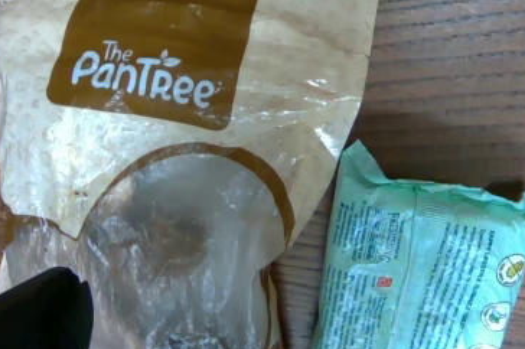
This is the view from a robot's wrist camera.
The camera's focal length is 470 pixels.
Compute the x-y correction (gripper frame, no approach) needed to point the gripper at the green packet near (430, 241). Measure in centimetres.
right by 4.4 and down by 3.7
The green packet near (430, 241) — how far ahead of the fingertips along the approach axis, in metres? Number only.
0.063
